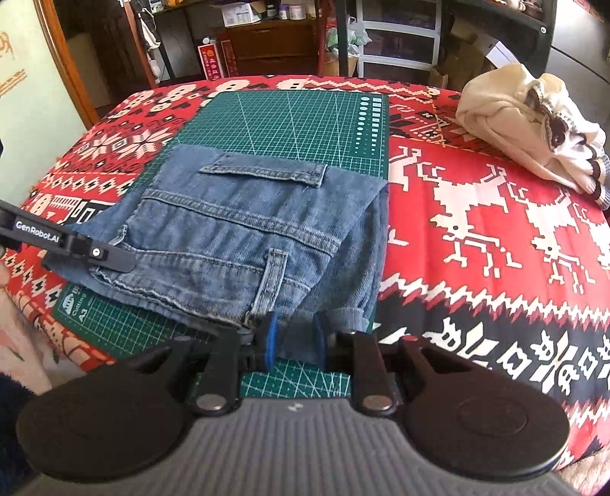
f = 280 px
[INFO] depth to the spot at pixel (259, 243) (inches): 8.1
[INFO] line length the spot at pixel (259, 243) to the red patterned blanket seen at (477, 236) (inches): 7.6
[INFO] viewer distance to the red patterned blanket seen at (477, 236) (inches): 8.7
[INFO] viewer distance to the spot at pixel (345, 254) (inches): 8.1
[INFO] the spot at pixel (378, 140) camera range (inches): 12.4
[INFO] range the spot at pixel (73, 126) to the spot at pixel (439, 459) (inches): 67.1
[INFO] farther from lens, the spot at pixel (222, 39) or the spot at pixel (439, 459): spot at pixel (222, 39)
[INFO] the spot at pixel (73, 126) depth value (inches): 40.9
